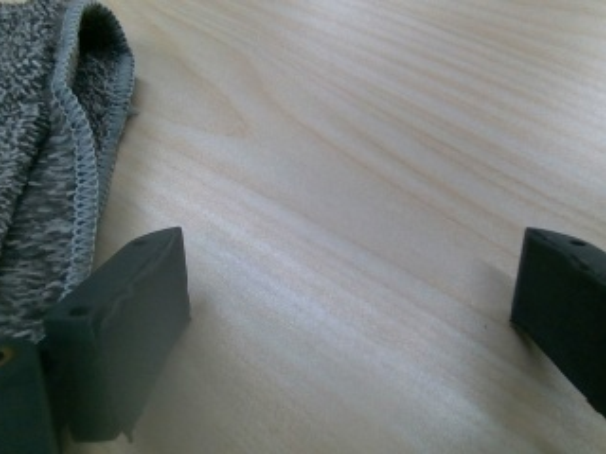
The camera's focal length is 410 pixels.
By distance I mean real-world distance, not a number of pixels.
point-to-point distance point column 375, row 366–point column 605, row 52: 139 millimeters
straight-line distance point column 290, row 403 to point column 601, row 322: 63 millimeters
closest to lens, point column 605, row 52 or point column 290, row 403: Point column 290, row 403
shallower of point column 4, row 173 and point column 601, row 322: Point column 601, row 322
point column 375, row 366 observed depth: 96 millimeters
